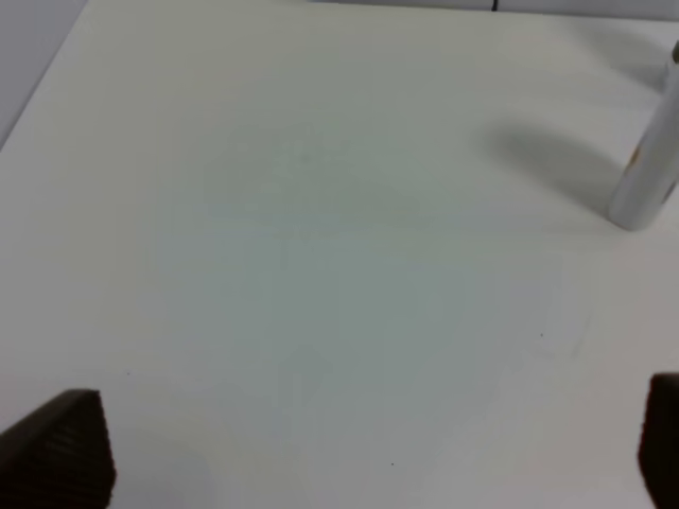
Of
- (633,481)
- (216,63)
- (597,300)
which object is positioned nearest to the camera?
(633,481)

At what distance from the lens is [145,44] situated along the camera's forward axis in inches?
22.07

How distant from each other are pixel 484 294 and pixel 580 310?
5.8 cm

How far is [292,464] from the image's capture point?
0.325 metres

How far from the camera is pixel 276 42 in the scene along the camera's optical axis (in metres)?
0.570

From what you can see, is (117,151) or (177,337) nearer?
(177,337)

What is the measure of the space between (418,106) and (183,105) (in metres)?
0.187

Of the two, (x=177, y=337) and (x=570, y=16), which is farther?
(x=570, y=16)

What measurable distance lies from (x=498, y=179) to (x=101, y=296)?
28.1cm

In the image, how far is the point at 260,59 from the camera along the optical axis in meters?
0.553

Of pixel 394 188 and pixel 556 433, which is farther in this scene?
pixel 394 188

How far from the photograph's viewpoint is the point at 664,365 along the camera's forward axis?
372 millimetres

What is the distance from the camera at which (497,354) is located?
0.373 meters

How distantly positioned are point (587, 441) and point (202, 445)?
0.199 m

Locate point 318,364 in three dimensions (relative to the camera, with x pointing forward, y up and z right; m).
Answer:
(0.364, -0.065, -0.011)

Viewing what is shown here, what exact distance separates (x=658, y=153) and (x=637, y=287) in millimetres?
84

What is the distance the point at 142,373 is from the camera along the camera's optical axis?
355 mm

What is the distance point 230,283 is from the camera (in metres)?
0.399

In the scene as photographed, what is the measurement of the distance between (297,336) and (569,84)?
1.092 feet

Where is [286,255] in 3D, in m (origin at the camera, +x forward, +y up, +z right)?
(0.416, -0.003, -0.033)

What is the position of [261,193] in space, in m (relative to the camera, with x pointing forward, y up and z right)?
(0.451, 0.039, -0.053)

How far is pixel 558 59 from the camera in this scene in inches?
22.25

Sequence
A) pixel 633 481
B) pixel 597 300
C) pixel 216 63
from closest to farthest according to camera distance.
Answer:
pixel 633 481
pixel 597 300
pixel 216 63
